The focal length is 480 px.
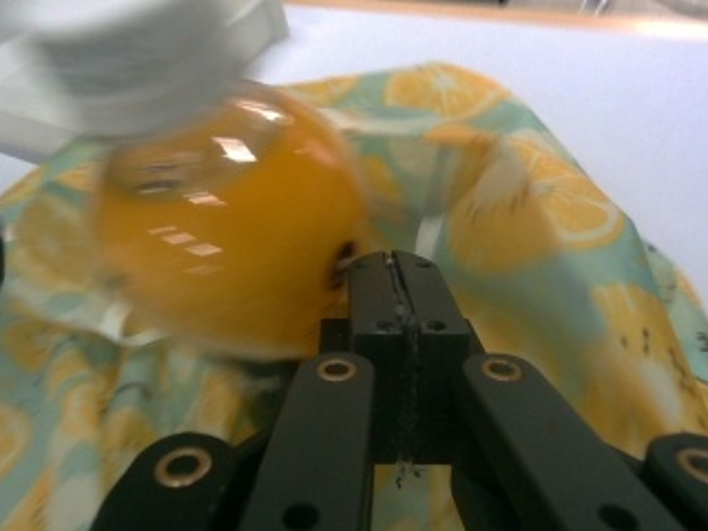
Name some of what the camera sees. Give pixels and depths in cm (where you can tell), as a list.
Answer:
- bottle (222, 233): 9.5 cm
- cloth (523, 209)

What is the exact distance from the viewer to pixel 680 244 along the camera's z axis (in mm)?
221

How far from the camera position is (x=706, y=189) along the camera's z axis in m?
0.236

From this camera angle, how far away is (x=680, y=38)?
0.304 metres

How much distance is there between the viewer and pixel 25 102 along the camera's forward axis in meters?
0.406

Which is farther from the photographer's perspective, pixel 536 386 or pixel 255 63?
pixel 255 63

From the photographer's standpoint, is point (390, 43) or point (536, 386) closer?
point (536, 386)

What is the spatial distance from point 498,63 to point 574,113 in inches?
2.80

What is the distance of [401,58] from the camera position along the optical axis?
34.8 cm

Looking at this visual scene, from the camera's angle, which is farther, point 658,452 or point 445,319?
point 445,319

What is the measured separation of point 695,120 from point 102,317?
312 mm

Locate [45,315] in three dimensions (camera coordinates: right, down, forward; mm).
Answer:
(-126, 20, 194)

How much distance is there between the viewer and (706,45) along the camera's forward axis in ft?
0.972

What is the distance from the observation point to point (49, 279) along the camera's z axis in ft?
0.649

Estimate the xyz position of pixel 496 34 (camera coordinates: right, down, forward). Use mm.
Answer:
(103, -166, 345)

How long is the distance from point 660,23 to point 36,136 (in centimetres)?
42.8

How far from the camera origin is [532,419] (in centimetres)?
6.0
